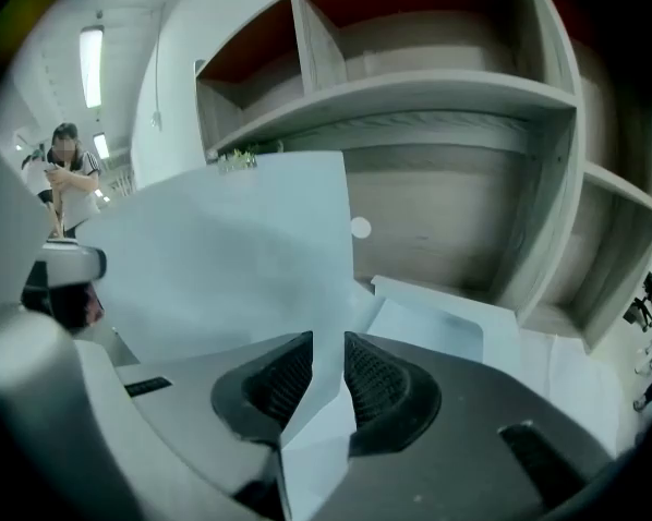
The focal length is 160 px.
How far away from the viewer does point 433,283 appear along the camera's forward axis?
12.81 inches

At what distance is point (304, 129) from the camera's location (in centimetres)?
26.6

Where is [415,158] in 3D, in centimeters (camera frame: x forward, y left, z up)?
(23.0, -15.2, 17.2)

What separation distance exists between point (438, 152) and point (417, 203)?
3.81 inches

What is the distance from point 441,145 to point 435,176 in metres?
0.052

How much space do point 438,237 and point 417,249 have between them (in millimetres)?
50

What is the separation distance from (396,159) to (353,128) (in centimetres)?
9.4

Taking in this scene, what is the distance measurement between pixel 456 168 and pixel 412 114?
11.1 cm

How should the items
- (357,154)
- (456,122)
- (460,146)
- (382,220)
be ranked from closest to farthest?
1. (456,122)
2. (460,146)
3. (357,154)
4. (382,220)

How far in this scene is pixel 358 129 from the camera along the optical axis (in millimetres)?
236

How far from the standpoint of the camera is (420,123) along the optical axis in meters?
0.187

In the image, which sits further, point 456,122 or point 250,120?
point 250,120

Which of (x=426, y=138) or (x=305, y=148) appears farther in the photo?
(x=305, y=148)

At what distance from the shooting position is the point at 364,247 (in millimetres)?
371

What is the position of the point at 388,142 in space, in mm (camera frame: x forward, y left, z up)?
(230, -106, 199)

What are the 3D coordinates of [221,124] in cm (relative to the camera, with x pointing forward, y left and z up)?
(29.7, 26.3, 33.7)

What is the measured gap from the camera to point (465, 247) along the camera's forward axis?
0.257 m

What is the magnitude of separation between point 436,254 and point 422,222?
0.073m

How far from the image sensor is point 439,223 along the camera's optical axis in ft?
0.864

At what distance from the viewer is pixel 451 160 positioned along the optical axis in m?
0.201

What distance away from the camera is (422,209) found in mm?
269

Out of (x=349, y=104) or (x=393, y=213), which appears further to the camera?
(x=393, y=213)

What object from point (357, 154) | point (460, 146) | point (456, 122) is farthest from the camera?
point (357, 154)
